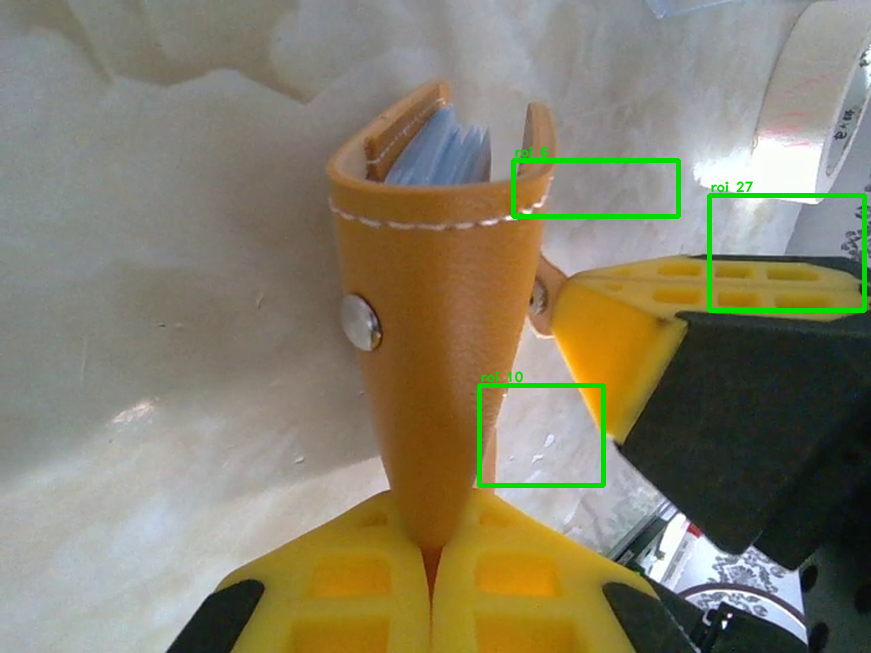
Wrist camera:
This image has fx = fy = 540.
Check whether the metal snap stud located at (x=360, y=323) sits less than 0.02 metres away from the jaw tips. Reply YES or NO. NO
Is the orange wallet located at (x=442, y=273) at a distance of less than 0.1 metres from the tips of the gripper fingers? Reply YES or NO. YES
